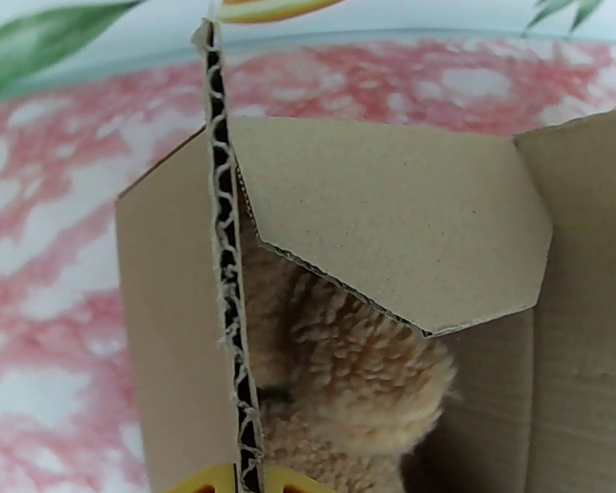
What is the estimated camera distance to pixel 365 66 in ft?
1.517

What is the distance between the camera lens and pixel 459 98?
0.465 m

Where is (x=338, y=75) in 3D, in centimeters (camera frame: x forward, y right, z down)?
(45.4, 3.2, -16.0)

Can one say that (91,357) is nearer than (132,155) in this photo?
Yes

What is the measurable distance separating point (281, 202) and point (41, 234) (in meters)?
0.326

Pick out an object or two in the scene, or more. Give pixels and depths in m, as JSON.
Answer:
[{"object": "tan plush toy", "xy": [353, 375], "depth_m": 0.163}]

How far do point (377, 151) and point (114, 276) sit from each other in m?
0.287

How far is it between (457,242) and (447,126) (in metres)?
0.345

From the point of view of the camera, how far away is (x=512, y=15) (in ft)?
1.666

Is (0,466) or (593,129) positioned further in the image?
(0,466)

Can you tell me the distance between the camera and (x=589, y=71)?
517mm

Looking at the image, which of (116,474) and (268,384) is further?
(116,474)

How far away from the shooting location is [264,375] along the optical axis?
0.170m

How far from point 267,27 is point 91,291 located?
301mm

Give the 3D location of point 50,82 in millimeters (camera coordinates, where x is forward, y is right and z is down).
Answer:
(427, -249, -162)

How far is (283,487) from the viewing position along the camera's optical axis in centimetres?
8.1

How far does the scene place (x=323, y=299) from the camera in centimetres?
17.2

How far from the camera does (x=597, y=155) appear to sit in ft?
0.501
